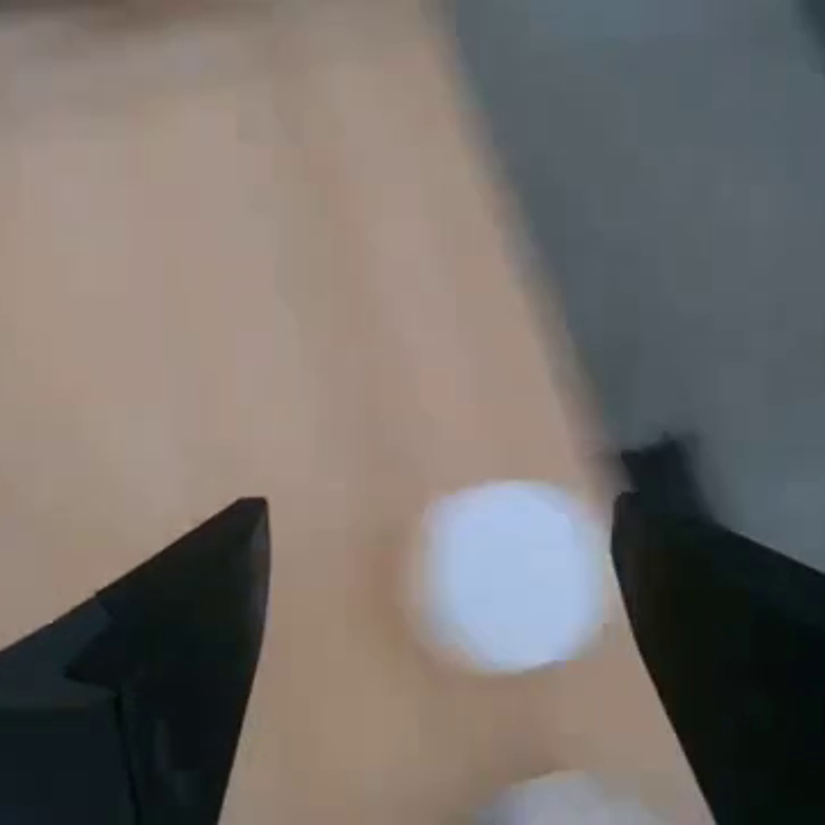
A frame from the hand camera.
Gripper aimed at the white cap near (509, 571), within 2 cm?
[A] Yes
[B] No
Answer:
B
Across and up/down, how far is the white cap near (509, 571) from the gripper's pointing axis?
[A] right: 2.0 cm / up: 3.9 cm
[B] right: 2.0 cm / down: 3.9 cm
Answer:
B
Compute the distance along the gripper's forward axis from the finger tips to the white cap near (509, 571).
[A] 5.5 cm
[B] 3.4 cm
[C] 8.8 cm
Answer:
A
